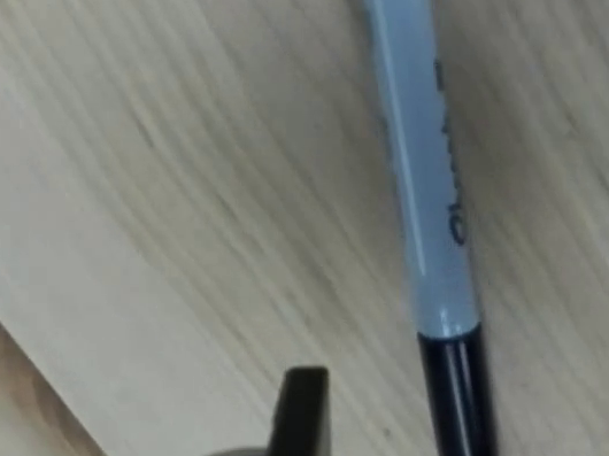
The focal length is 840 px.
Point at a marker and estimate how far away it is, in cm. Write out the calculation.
Location: (455, 319)
Endpoints: (402, 220), (462, 210)
Span in pixels = √((462 - 402)² + (220 - 210)²) = 61 px
Actual span ≈ 1.1 cm
Depth = focal length × actual span / span in pixels = 840 × 1.1 / 61 = 15.1 cm
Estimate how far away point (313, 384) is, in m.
0.146
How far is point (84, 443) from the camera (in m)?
0.208
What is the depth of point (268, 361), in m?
0.188
